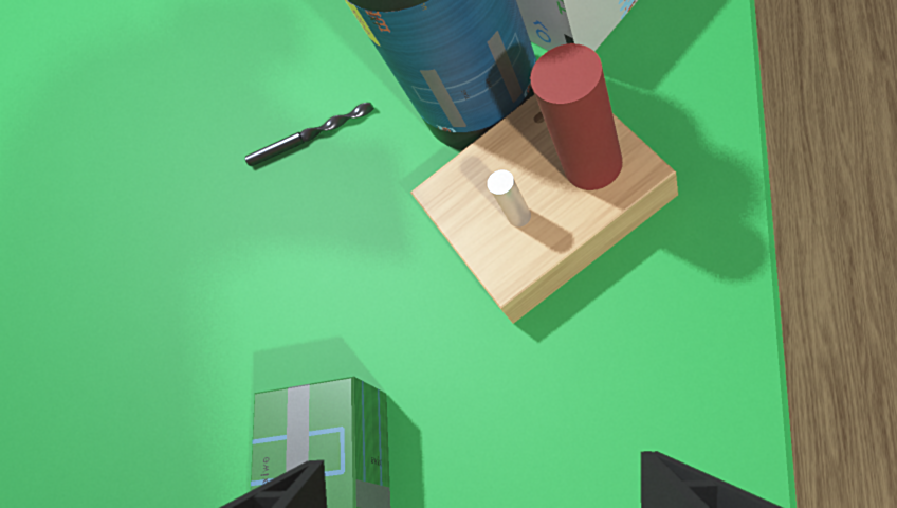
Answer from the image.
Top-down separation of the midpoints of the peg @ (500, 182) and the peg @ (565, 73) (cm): 3.2
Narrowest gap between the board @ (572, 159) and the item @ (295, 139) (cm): 6.0
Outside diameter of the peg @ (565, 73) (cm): 2.1
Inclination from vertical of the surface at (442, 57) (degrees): 0
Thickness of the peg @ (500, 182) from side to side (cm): 0.9
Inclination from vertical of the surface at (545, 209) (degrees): 90
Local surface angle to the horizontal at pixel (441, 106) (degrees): 90
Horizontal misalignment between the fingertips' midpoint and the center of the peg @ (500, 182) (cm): 11.0
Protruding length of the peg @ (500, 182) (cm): 2.7
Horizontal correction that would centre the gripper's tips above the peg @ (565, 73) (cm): 12.5
